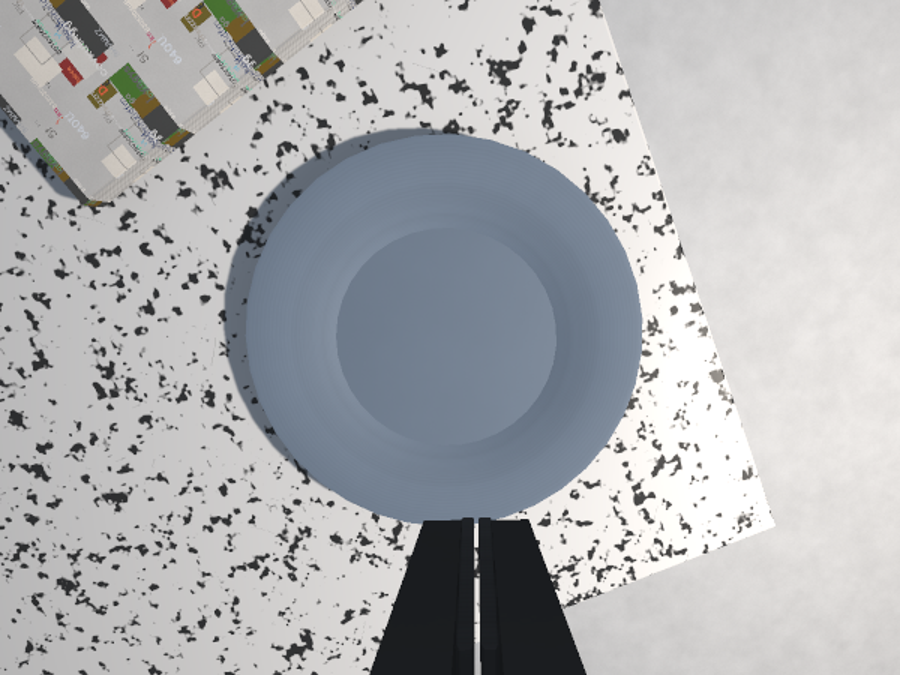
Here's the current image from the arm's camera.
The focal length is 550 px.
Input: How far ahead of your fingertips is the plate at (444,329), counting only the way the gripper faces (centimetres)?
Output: 23.4 centimetres
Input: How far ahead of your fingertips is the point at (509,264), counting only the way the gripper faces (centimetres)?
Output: 23.5 centimetres
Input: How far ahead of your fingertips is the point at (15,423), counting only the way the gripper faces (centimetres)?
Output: 23.2 centimetres
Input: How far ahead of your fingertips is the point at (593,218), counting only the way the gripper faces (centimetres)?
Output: 22.5 centimetres
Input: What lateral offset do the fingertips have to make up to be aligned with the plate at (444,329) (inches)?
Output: 0.7 inches to the left
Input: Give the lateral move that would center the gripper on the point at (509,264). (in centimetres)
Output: 2.0 centimetres to the right
